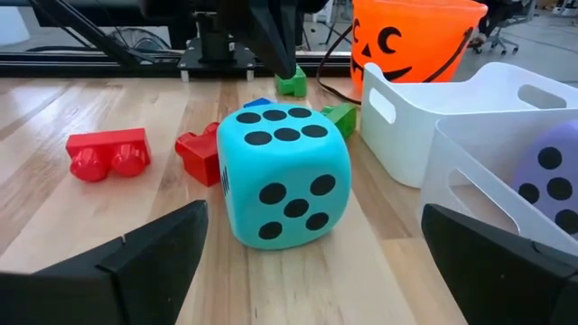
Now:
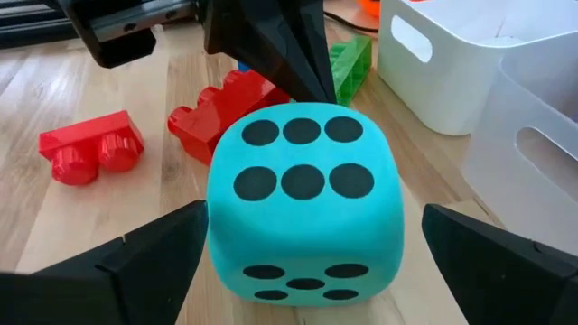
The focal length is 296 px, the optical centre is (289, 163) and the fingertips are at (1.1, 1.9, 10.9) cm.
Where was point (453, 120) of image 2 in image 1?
[411, 173]
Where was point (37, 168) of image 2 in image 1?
[57, 165]
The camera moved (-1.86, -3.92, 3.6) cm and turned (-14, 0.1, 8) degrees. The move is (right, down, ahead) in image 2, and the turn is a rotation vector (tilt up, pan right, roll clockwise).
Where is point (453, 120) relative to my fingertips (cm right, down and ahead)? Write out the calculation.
In image 1: (411, 173)
Lens distortion: small
Corrected for the turn = (411, 173) rotated by (14, -0.1, -8) degrees = (409, 82)
Parallax in x = 409 - 453 = -44 px
Pixels from centre = 409 - 289 = 120 px
Depth = (focal length * move right - pixels from centre * move ahead) / parallax = (296 * (-1.86) - 120 * 3.6) / (-44) = (-550.56 - 432) / (-44) = -982.56 / (-44) = 22.3 cm
Right of the camera: about 12.5 cm
Down from the camera: about -3.3 cm
Offset = (right, down, depth) - fingertips = (12.5, -3.3, 22.3) - (1.1, 1.9, 10.9) = (11.4, -5.2, 11.4) cm
Would closing now pinch that exact spot? no
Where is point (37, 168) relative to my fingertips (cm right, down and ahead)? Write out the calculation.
In image 1: (57, 165)
Lens distortion: small
Corrected for the turn = (57, 165) rotated by (14, -0.1, -8) degrees = (50, 125)
Parallax in y = 125 - 168 = -43 px
Pixels from centre = 125 - 163 = -38 px
Depth = (focal length * move down - pixels from centre * move ahead) / parallax = (296 * (-3.92) - (-38) * 3.6) / (-43) = (-1160.32 - (-136.8)) / (-43) = -1023.52 / (-43) = 23.8 cm
Right of the camera: about -20.5 cm
Down from the camera: about 0.4 cm
Offset = (right, down, depth) - fingertips = (-20.5, 0.4, 23.8) - (1.1, 1.9, 10.9) = (-21.6, -1.5, 12.9) cm
Would closing now pinch that exact spot? no
